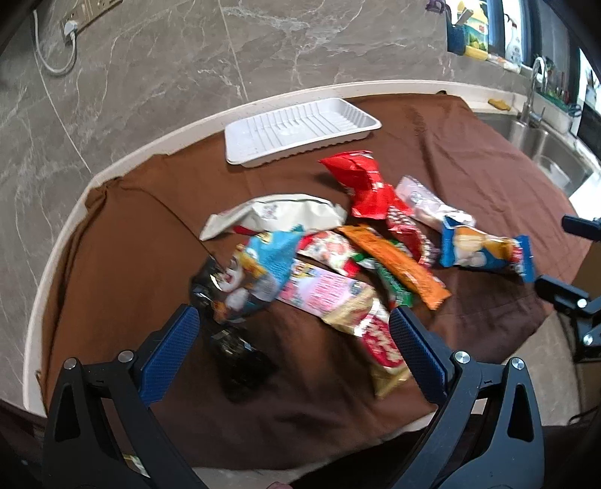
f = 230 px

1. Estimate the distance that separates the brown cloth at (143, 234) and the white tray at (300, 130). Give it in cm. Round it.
36
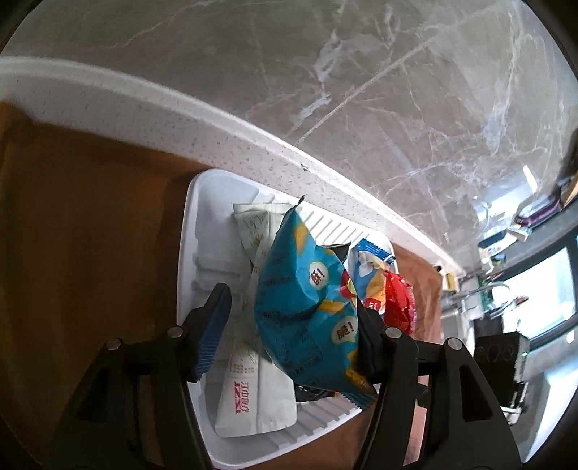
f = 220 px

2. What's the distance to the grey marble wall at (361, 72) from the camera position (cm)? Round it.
12
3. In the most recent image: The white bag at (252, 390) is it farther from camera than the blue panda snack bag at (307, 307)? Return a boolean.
true
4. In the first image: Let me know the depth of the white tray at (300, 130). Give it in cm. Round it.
44
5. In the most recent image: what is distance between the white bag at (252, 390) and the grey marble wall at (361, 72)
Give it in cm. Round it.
23
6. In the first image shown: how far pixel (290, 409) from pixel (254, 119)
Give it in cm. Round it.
51
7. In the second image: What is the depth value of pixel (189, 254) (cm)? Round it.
14
